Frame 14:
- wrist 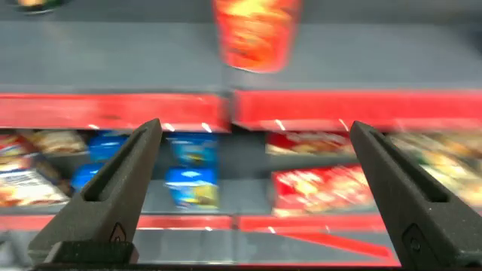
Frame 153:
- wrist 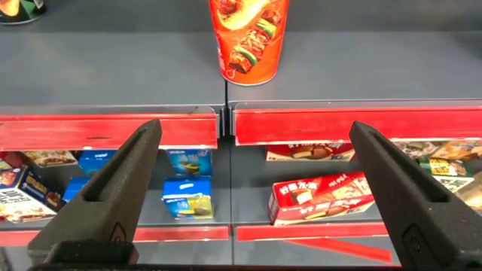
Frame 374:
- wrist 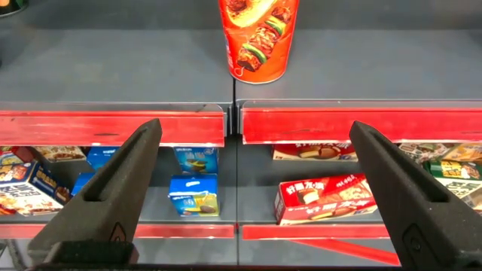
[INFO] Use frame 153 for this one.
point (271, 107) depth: 27.6 cm
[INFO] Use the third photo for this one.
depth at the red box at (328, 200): 49.0 cm
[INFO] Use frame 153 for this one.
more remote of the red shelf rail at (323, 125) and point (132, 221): the red shelf rail at (323, 125)
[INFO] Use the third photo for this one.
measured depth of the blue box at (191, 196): 47.5 cm
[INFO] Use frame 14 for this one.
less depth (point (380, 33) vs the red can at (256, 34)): the red can at (256, 34)
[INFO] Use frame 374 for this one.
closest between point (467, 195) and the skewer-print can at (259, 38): the skewer-print can at (259, 38)
